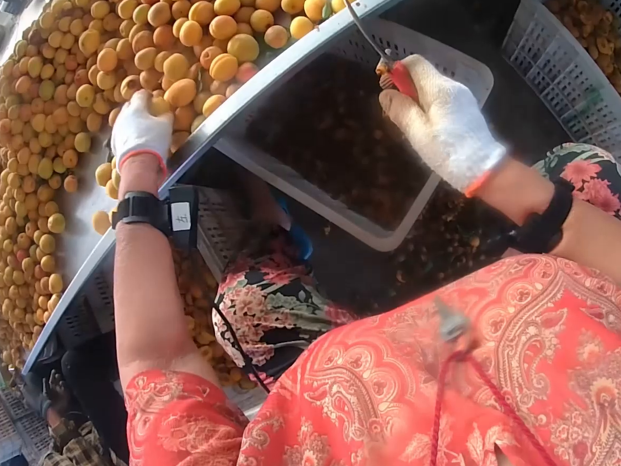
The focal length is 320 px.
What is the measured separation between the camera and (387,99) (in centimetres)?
26.5

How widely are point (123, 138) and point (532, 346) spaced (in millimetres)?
449

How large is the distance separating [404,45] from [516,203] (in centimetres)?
42.6

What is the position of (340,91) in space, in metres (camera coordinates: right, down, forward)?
(0.064, -0.324, 0.686)

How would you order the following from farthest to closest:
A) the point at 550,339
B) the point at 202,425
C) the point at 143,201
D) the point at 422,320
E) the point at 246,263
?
1. the point at 246,263
2. the point at 143,201
3. the point at 422,320
4. the point at 202,425
5. the point at 550,339

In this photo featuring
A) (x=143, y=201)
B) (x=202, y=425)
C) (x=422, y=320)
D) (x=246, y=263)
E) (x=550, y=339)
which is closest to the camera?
(x=550, y=339)

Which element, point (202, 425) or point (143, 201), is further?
point (143, 201)

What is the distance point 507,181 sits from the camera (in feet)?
0.726

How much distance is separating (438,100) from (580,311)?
0.194 m

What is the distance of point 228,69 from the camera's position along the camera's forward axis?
0.384 meters

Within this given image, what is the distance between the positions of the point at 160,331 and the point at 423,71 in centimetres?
33.2

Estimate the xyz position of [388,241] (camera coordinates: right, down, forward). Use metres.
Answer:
(0.121, 0.014, 0.497)

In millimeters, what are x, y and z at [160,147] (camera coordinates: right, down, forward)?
(-182, -97, 346)

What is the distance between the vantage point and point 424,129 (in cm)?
24.0

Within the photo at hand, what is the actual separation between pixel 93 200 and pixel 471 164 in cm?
65.2

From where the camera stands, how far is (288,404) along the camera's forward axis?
23.3 cm

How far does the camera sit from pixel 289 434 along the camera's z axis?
0.662 ft

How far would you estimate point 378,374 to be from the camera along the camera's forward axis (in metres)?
0.212

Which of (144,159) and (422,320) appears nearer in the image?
(422,320)

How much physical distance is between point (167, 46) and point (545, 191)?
1.789 feet

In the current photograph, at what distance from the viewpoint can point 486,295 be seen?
214 mm

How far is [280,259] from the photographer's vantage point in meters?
0.508
